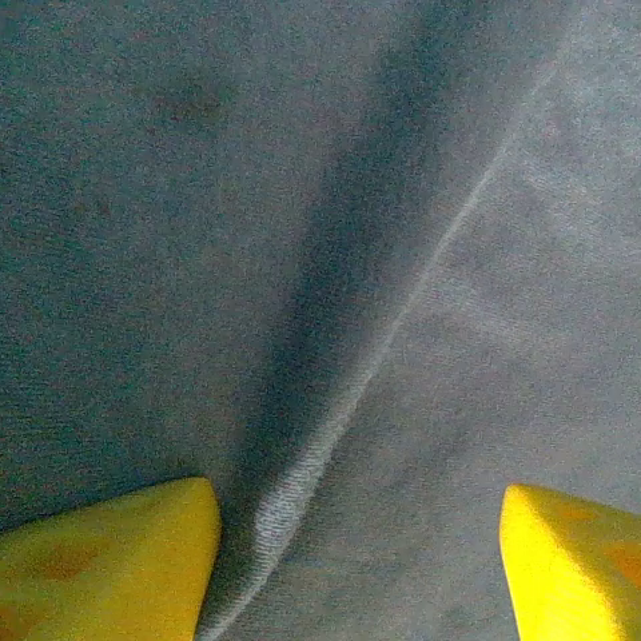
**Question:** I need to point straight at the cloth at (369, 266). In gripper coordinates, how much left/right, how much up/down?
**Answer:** right 0.2 centimetres; up 3.7 centimetres

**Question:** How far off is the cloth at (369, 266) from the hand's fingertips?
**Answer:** about 4.5 centimetres

